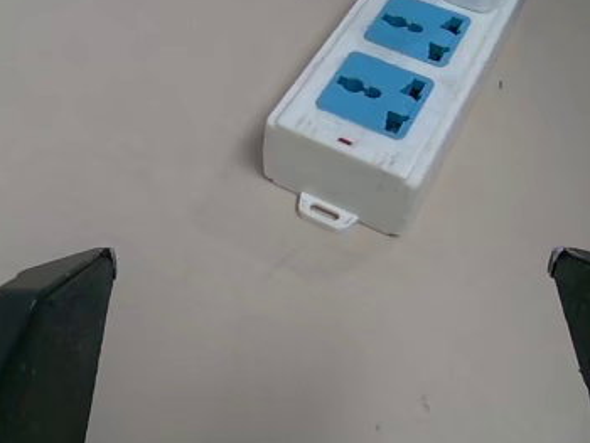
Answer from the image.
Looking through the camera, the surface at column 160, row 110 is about 0.265 m away.
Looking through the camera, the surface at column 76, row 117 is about 0.261 m away.
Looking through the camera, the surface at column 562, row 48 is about 0.301 m away.
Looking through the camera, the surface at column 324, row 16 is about 0.303 m away.
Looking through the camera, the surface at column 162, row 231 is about 0.235 m away.
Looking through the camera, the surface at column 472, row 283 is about 0.232 m away.
